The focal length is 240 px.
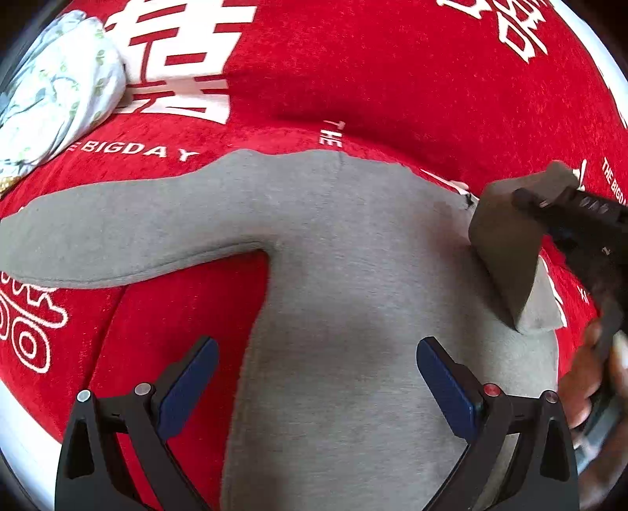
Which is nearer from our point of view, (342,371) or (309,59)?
(342,371)

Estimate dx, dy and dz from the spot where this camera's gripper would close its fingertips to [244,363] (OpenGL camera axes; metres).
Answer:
(-0.043, -0.022, -0.004)

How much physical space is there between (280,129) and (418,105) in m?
0.210

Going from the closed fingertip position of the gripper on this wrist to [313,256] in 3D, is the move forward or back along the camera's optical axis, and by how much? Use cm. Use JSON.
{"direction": "forward", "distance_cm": 4.8}

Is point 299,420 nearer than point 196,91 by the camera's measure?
Yes

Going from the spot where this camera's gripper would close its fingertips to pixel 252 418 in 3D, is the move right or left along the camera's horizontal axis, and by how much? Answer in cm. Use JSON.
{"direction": "left", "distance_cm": 3.7}

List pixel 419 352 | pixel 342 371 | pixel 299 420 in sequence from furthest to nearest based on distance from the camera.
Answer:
pixel 342 371
pixel 299 420
pixel 419 352

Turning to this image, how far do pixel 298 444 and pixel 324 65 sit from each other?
39.2cm

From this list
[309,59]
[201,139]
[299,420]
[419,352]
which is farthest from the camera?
[201,139]

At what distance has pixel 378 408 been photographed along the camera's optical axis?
0.455 ft

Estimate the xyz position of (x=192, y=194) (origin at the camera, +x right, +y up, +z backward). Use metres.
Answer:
(-0.121, 0.072, -0.206)

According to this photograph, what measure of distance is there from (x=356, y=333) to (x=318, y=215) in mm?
104

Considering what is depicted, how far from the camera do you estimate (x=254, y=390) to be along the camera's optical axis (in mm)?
127

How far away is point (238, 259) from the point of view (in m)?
0.175

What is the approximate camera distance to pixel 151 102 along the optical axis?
0.953 ft

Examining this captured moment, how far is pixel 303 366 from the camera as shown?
0.464 ft

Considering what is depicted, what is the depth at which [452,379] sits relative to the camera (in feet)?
0.235

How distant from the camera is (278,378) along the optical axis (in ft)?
0.440

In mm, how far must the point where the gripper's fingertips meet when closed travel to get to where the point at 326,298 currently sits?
40

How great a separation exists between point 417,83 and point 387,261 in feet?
0.834

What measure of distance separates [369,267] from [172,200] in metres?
0.193

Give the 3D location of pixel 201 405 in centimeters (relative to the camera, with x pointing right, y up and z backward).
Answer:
(-7.2, -8.6, -12.2)

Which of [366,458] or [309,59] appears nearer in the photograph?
[366,458]

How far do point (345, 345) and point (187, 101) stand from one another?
44.7cm

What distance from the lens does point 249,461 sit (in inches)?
4.22

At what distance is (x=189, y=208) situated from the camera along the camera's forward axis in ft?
0.640

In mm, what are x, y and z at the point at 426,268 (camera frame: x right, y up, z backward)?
(104, 0, -212)
